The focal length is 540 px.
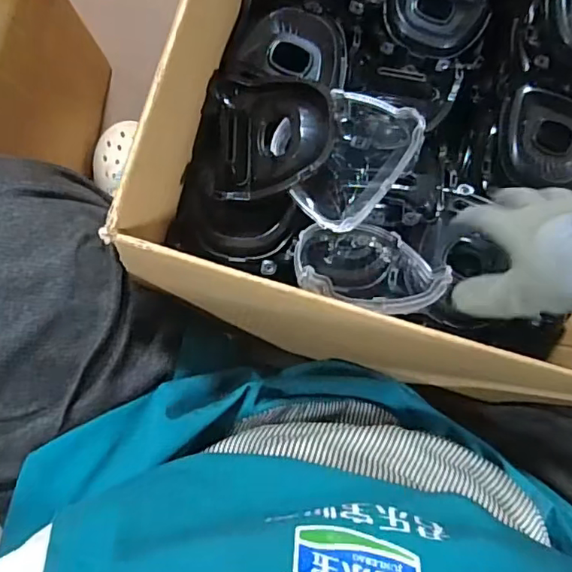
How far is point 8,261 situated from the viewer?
0.37 metres

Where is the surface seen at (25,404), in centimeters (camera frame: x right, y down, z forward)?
(-17.8, 7.9, 38.0)

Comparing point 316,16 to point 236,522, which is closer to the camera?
point 236,522

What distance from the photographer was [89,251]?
0.40 metres

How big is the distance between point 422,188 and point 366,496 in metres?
0.32

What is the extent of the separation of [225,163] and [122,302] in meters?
0.19

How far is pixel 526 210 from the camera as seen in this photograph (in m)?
0.41

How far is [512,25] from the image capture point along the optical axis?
59.3 cm

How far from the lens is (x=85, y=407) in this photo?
15.49 inches

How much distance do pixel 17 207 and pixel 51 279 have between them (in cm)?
5.7

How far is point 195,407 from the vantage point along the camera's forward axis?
412 mm

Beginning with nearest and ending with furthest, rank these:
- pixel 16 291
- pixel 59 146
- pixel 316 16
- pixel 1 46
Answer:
pixel 16 291 < pixel 1 46 < pixel 316 16 < pixel 59 146

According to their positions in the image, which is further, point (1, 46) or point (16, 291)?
point (1, 46)

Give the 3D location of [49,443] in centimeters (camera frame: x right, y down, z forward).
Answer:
(-16.5, 10.8, 39.0)

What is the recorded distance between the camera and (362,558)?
267 mm

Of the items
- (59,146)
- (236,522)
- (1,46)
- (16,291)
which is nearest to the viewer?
(236,522)

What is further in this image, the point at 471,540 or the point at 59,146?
the point at 59,146

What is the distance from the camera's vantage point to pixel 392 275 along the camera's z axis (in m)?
0.56

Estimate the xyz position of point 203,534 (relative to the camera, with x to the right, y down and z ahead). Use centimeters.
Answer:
(-3.9, 11.6, 27.0)

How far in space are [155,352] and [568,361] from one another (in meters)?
0.43

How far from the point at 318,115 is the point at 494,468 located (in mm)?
345

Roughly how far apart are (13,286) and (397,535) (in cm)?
28.3

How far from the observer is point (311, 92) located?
52.1 centimetres
